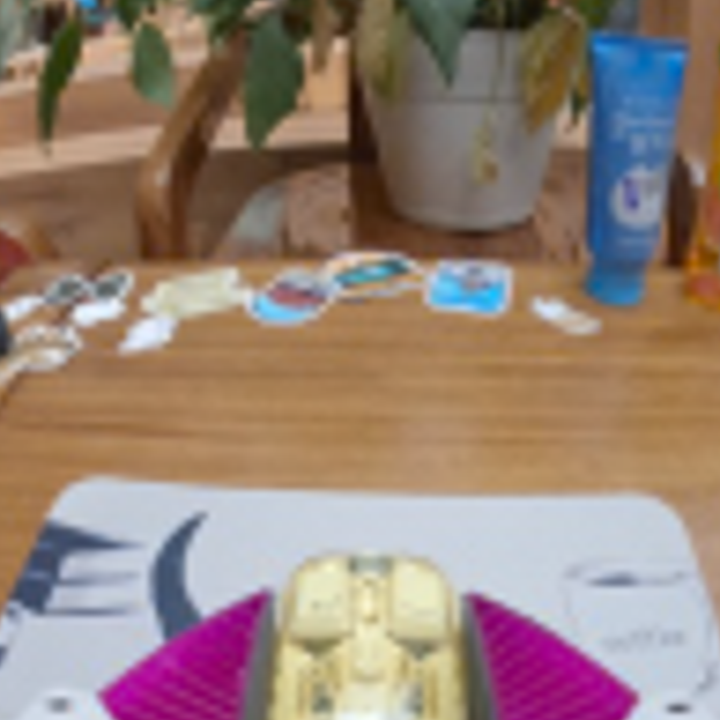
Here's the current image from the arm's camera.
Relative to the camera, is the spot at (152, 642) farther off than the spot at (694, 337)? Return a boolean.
false
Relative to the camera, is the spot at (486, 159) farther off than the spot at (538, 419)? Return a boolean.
true
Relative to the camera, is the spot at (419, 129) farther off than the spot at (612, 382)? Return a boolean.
true
